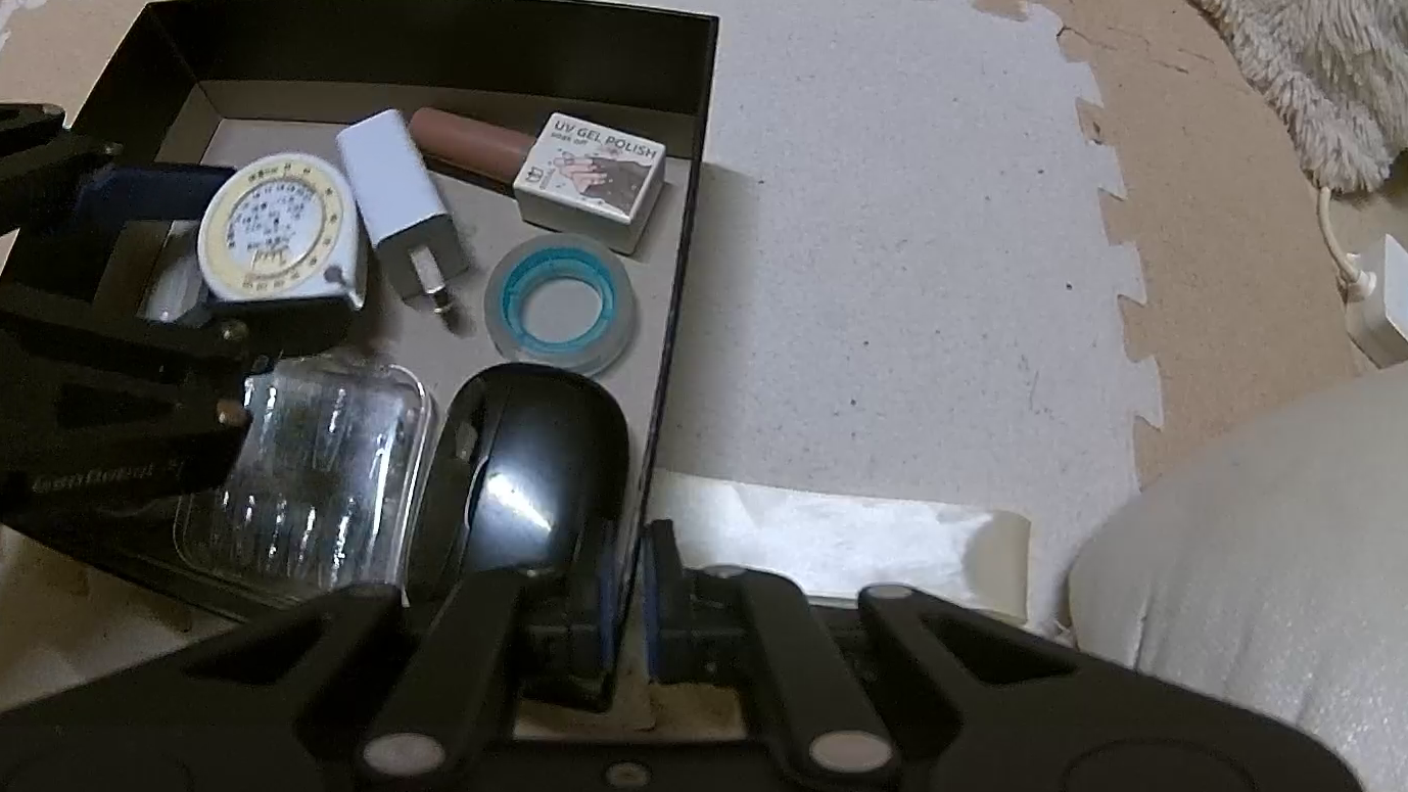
Measured from the camera, the closer of the black box at [434, 33] and the white pouf at [1262, 610] is the white pouf.
Edge to edge, the white USB charger at [404, 206] spans 0.024m.
Of the two, the blue tape roll at [562, 304] and the black mouse at [531, 457], the one nearest the camera is the black mouse.
The black mouse at [531, 457] lies at a distance from the white USB charger at [404, 206] of about 0.080m.
The camera sees the white USB charger at [404, 206] at a depth of 0.204m.
